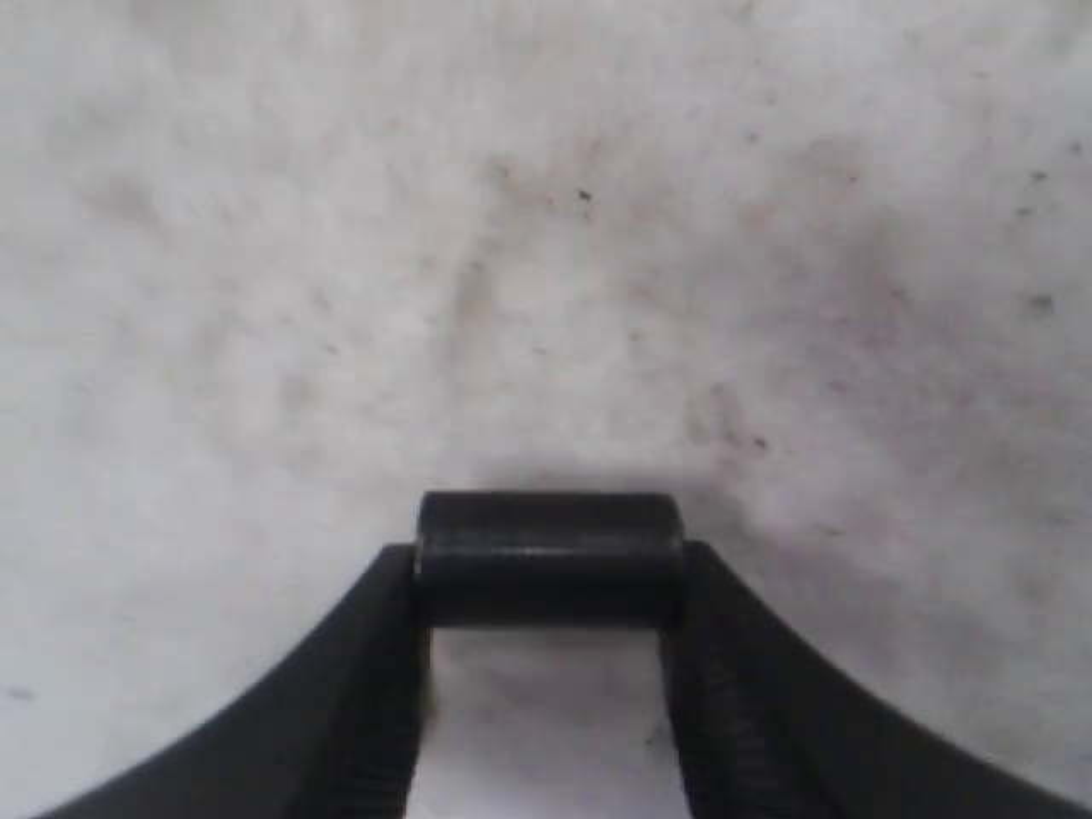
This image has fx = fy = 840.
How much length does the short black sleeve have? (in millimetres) 34 millimeters
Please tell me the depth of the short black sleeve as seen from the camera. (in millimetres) 107 millimeters
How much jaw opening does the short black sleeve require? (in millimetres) 17 millimeters
